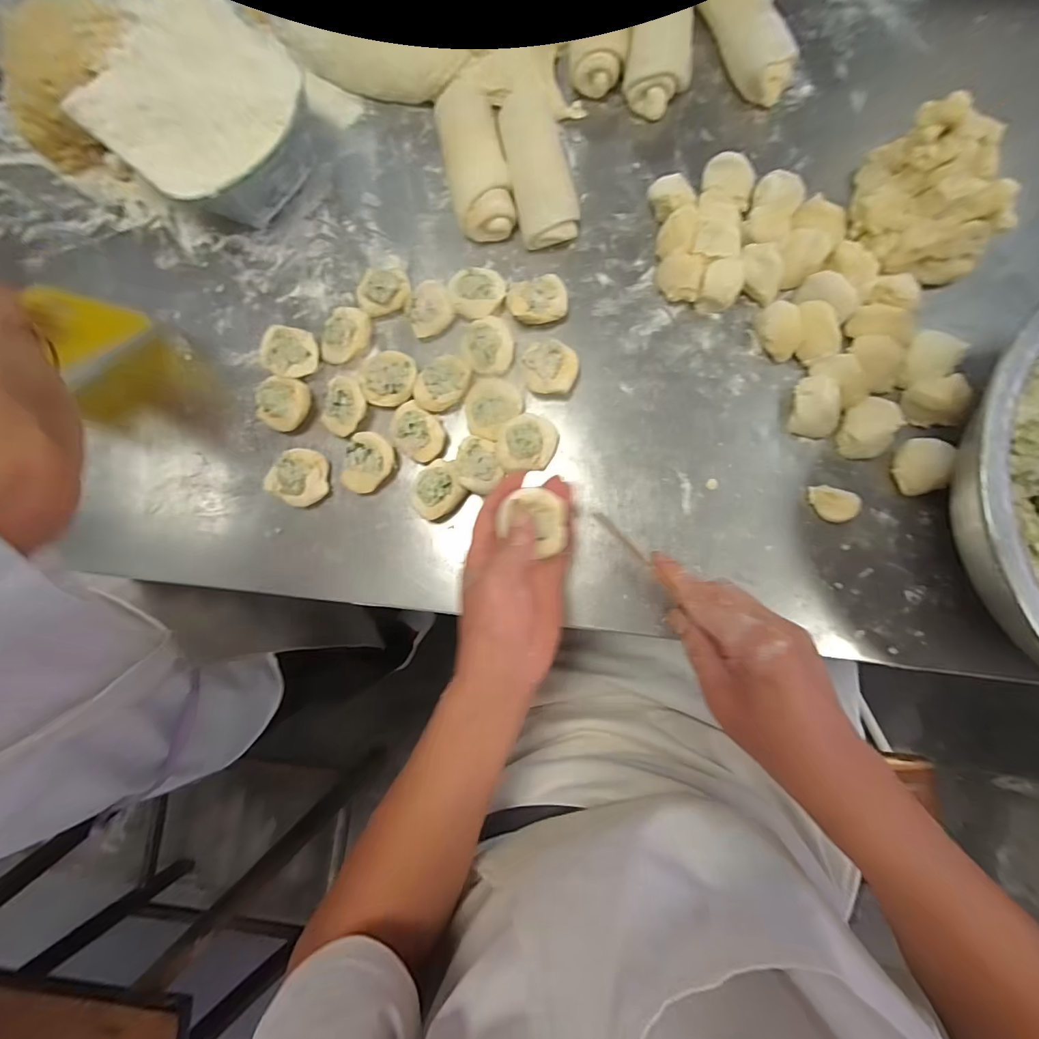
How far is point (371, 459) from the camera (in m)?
0.442
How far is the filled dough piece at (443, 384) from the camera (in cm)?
45.5
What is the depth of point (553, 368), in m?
0.429
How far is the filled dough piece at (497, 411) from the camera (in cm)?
44.5
